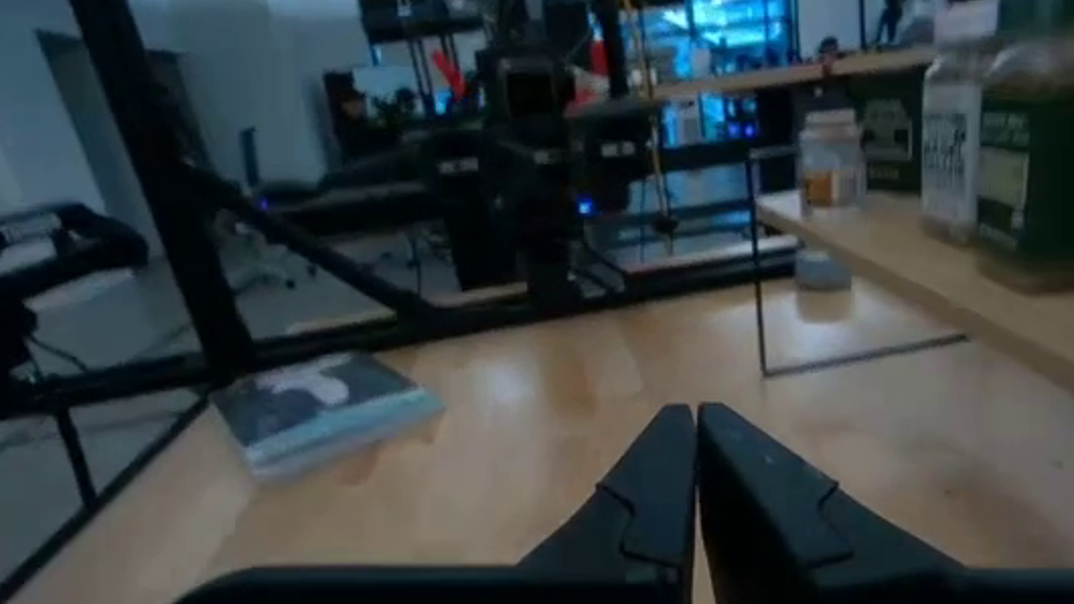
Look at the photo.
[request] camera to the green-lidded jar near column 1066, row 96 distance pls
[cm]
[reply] It's about 22.6 cm away.
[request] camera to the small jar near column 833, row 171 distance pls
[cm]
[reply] It's about 40.5 cm away.
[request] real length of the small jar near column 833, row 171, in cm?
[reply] I make the small jar near column 833, row 171 about 5.8 cm.
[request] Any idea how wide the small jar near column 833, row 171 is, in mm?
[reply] roughly 37 mm
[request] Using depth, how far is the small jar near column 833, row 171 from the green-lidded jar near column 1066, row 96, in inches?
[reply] Estimated: 7.1 in.
